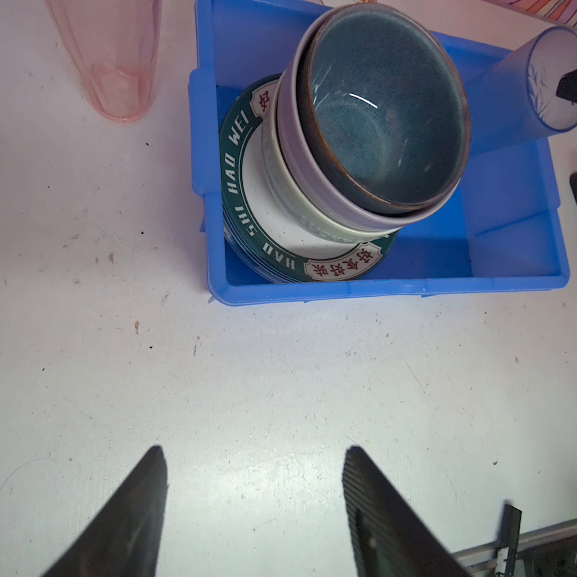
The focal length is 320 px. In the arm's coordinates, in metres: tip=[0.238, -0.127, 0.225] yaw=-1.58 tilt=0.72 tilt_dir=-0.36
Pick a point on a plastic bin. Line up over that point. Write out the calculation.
Plastic bin: pixel (390, 290)
Spot straight below the gripper: (182, 390)
Gap right in the picture ≈ 0.151 m
Gap up in the picture ≈ 0.077 m
Picture right, in the arm's axes = (cos(yaw), sin(yaw)) = (cos(-1.58), sin(-1.58)) = (-0.009, -1.000)
Picture up, in the arm's axes = (-sin(yaw), cos(yaw)) = (1.000, -0.009)
Move = gap right × picture right + gap up × picture up = 0.151 × (-0.009, -1.000) + 0.077 × (1.000, -0.009) = (0.076, -0.152) m
Goal = tip + move = (0.238, -0.127) + (0.076, -0.152) = (0.314, -0.279) m
Length of the move = √(0.076² + (-0.152)²) = 0.170 m
Lined up to begin with (within 0.02 m)? 0.170 ≥ 0.02, so no
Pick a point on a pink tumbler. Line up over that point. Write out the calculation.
Pink tumbler: pixel (116, 60)
Spot straight below the gripper: (182, 390)
Gap right in the picture ≈ -0.066 m
Gap up in the picture ≈ 0.229 m
Picture right, in the arm's axes = (cos(yaw), sin(yaw)) = (cos(-1.58), sin(-1.58)) = (-0.009, -1.000)
Picture up, in the arm's axes = (-sin(yaw), cos(yaw)) = (1.000, -0.009)
Move = gap right × picture right + gap up × picture up = -0.066 × (-0.009, -1.000) + 0.229 × (1.000, -0.009) = (0.230, 0.064) m
Goal = tip + move = (0.238, -0.127) + (0.230, 0.064) = (0.468, -0.063) m
Length of the move = √(0.230² + 0.064²) = 0.239 m
Lined up to begin with (within 0.02 m)? 0.239 ≥ 0.02, so no
